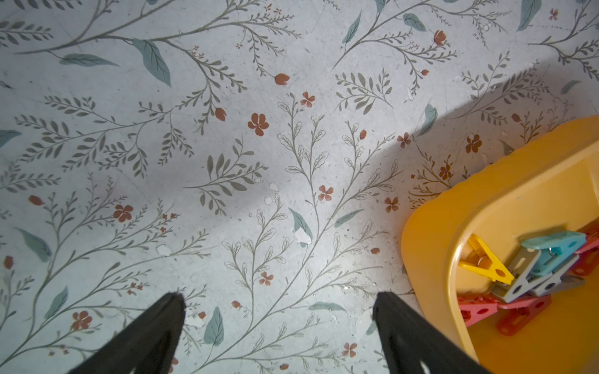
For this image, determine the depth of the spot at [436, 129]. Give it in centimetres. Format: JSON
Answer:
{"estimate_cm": 18.5}
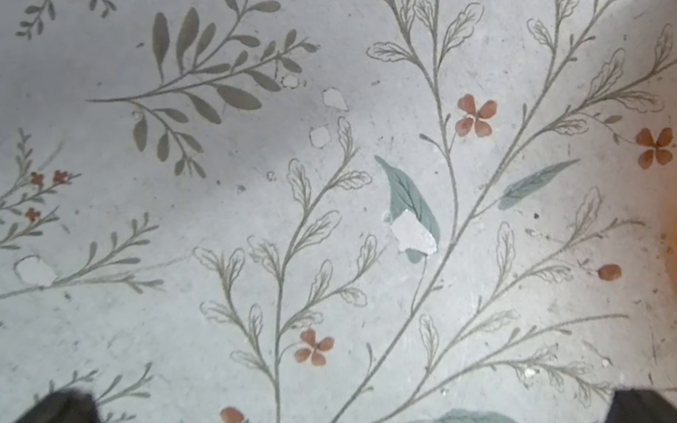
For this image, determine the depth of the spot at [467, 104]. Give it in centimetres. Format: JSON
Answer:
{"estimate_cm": 17.2}
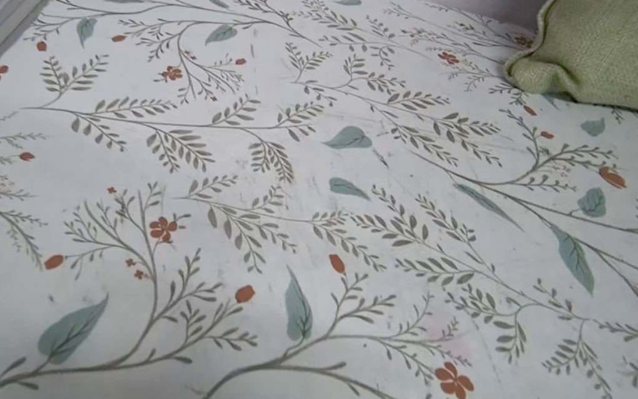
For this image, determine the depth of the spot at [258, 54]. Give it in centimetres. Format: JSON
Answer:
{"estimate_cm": 29.7}
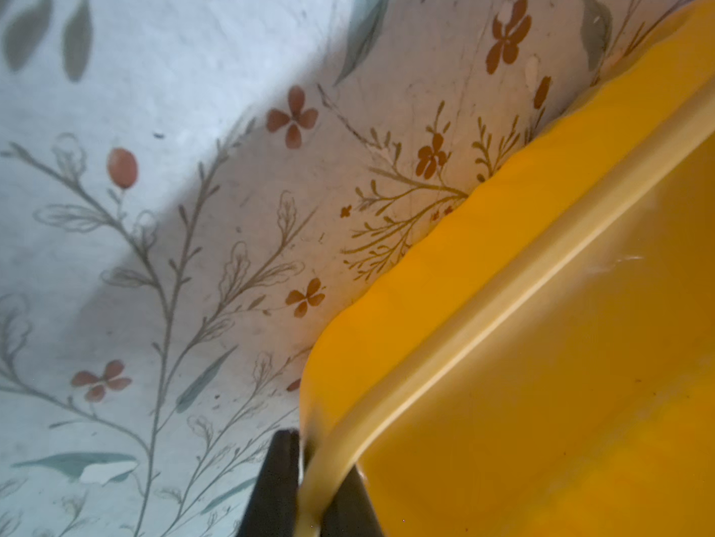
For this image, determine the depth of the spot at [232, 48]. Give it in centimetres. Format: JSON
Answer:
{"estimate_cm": 6.1}
